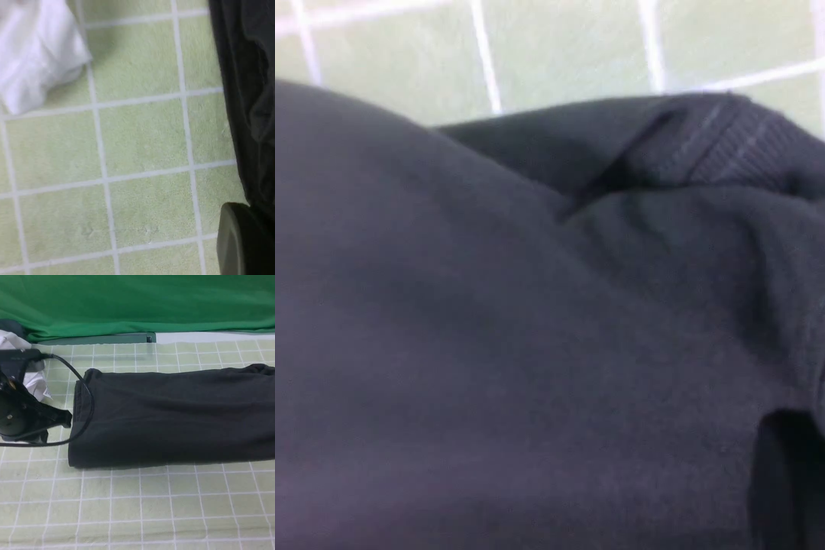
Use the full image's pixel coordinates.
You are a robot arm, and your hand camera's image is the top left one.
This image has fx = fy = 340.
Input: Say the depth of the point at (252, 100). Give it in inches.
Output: Looks like 6.9 in.
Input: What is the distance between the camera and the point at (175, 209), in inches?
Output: Somewhere near 7.4 in.
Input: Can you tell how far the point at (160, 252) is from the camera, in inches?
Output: The point at (160, 252) sits about 7.4 in away.
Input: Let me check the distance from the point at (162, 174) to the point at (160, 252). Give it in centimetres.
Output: I get 4.3 cm.
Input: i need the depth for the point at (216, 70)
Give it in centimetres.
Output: Maybe 18.2 cm.
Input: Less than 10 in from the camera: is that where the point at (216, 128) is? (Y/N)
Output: Y
